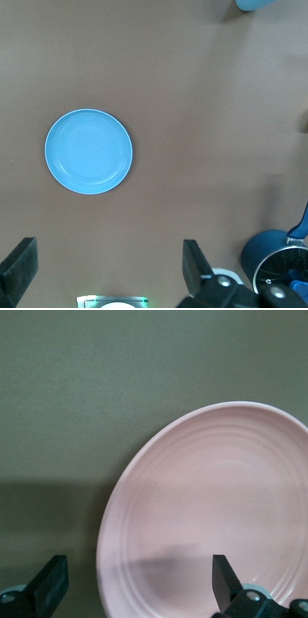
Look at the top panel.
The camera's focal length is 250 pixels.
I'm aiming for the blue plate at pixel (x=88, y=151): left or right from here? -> left
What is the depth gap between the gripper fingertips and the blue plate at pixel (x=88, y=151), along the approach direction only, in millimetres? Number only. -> 429
